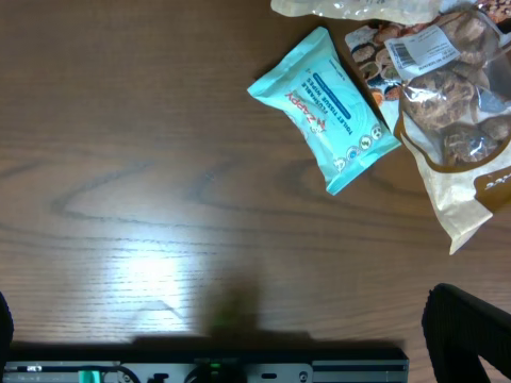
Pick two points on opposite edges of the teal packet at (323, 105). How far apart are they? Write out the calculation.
Physical size ≈ 12.6 cm
Opposite edges: (285, 57), (371, 165)
Size in pixels = √((371 − 285)² + (165 − 57)²) = 138 px
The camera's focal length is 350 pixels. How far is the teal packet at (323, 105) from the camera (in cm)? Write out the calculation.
Depth = focal length × physical size / size in pixels = 350 × 12.6 / 138 = 32.0 cm
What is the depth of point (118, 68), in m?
0.325
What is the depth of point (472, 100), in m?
0.285
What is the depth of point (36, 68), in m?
0.325
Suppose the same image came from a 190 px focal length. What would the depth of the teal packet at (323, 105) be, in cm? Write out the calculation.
Depth = focal length × physical size / size in pixels = 190 × 12.6 / 138 = 17.3 cm
